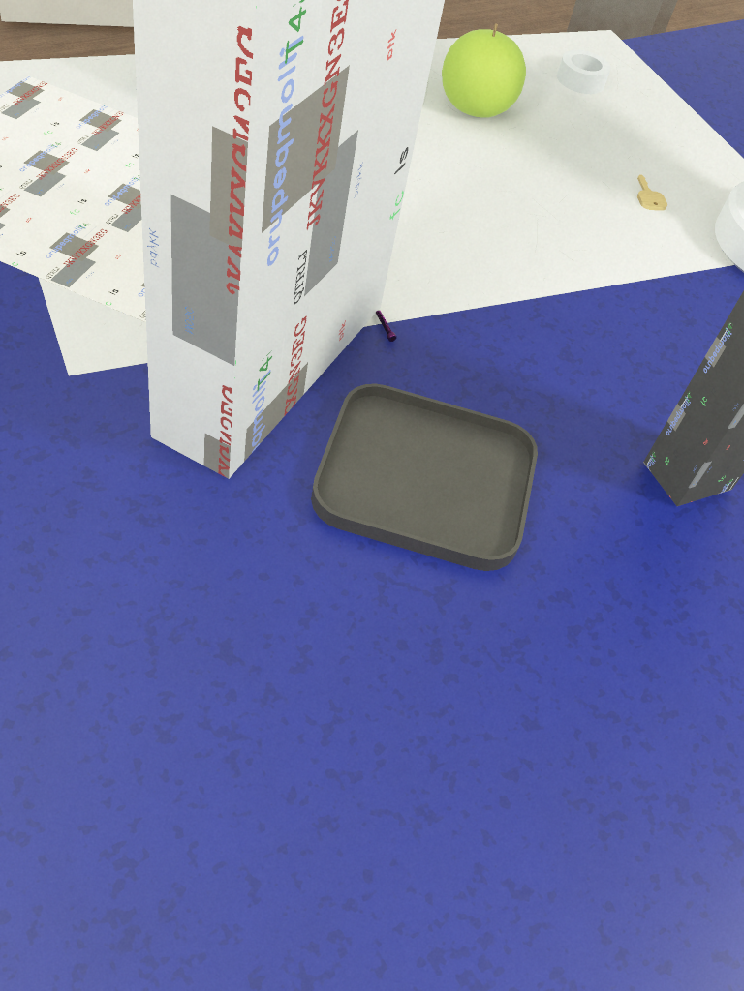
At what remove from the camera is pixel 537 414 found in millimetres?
643

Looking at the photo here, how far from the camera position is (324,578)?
1.756 ft

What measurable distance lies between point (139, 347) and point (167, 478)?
112 mm

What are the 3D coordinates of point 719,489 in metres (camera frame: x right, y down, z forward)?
(0.226, -0.004, 0.617)

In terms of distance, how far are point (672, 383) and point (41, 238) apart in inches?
18.33

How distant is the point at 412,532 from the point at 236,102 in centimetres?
26.6

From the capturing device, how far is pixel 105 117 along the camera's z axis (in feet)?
2.562

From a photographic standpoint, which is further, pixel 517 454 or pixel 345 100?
pixel 517 454

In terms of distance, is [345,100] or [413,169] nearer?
[345,100]

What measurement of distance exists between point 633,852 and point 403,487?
0.241 m

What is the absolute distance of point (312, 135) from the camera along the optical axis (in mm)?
447

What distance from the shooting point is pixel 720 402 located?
0.553m

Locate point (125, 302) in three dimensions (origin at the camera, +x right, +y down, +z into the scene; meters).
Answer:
(-0.169, -0.132, 0.649)

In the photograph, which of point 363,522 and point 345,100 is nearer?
point 345,100

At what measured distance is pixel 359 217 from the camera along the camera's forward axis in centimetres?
55.7

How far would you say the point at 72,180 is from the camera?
2.371ft

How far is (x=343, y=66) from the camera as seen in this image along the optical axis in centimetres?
44.1

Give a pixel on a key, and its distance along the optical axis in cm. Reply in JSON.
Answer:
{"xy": [650, 196], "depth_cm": 82.9}
